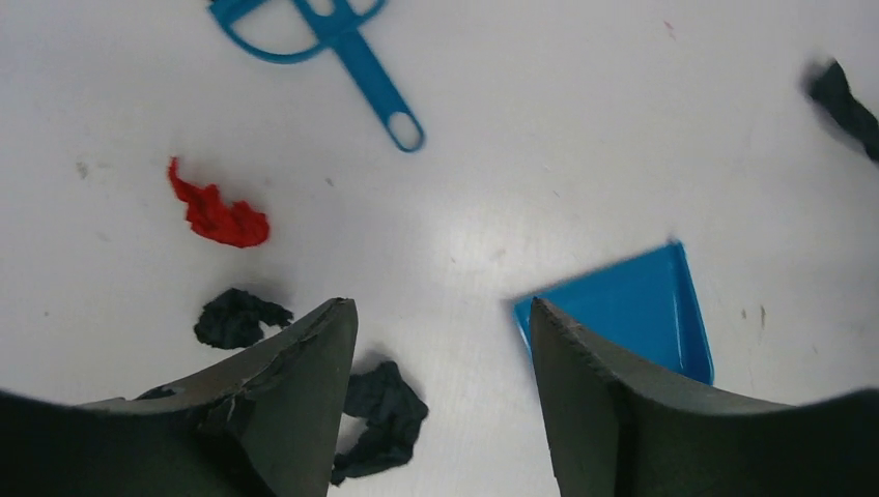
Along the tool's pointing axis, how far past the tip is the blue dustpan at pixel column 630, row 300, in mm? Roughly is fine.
~91 mm
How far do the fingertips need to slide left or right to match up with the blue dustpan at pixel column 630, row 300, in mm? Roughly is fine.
Right: 121 mm
